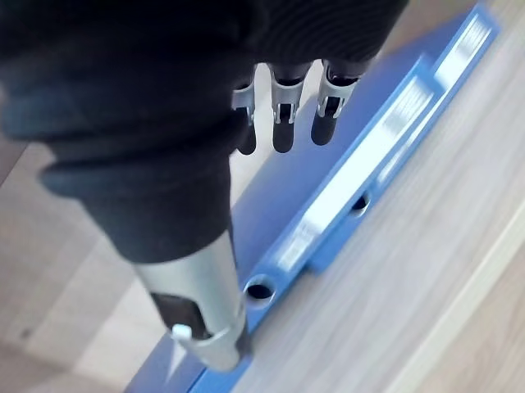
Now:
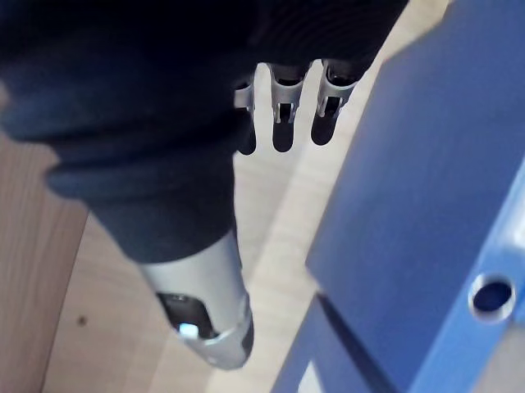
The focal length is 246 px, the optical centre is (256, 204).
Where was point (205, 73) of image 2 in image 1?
on the gripper
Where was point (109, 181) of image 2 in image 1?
on the gripper
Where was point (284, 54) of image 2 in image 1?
on the gripper
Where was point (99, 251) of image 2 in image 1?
hidden
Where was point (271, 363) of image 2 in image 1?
hidden
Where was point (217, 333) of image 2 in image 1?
on the gripper
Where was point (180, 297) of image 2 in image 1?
on the gripper
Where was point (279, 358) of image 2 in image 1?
hidden
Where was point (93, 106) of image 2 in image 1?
on the gripper
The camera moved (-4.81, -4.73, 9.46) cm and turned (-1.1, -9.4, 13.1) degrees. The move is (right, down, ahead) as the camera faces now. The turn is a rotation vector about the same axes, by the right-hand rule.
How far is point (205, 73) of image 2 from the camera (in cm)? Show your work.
Same point in image 1: it moves with the camera, so can't triangulate
Depth ≈ 4.9 cm
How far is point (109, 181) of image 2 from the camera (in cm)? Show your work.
Same point in image 1: it moves with the camera, so can't triangulate
Depth ≈ 5.0 cm
